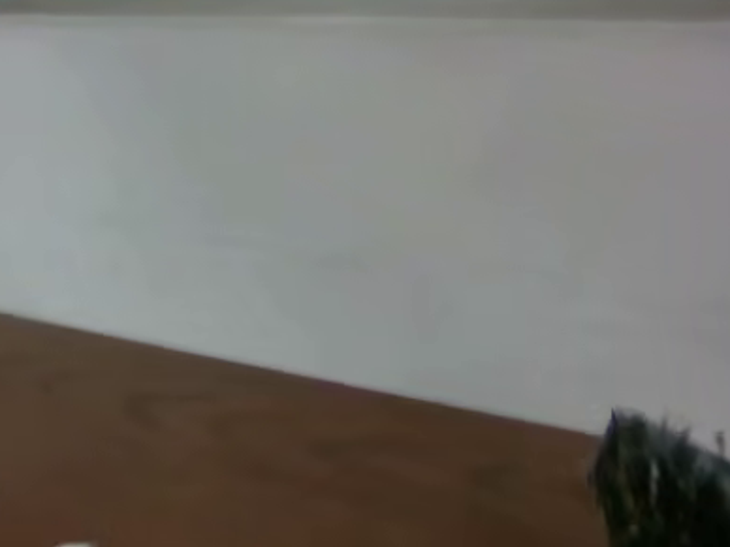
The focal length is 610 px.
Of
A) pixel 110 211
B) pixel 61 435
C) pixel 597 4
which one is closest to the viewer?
pixel 597 4

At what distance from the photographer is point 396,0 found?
0.51 meters

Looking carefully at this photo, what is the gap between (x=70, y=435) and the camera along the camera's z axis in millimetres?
534

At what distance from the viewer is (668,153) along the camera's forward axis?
0.49 meters

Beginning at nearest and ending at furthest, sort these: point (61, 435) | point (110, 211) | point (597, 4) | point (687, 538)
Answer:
point (687, 538) → point (597, 4) → point (61, 435) → point (110, 211)

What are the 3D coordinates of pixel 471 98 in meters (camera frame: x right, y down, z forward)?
(0.083, -0.141, 0.503)

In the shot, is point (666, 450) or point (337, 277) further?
point (337, 277)

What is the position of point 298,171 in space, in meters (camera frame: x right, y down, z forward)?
(-0.063, -0.094, 0.559)

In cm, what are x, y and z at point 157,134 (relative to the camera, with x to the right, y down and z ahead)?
(-20.4, -13.7, 57.6)

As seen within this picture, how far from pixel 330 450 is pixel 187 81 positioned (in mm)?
362

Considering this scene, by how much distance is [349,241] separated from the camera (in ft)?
1.88

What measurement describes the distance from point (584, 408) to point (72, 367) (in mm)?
513

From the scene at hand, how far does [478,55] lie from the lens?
48.9cm

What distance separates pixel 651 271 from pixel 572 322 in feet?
0.24

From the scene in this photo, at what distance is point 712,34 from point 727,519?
469mm

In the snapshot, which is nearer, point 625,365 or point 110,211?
point 625,365

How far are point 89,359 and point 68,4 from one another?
0.37 m

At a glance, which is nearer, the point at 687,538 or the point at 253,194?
the point at 687,538

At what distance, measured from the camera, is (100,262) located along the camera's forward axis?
2.133 ft

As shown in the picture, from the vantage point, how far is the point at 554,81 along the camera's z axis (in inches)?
19.13

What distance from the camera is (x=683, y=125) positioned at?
480 millimetres

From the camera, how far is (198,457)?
1.718 ft

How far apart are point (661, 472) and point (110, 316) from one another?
2.231 feet
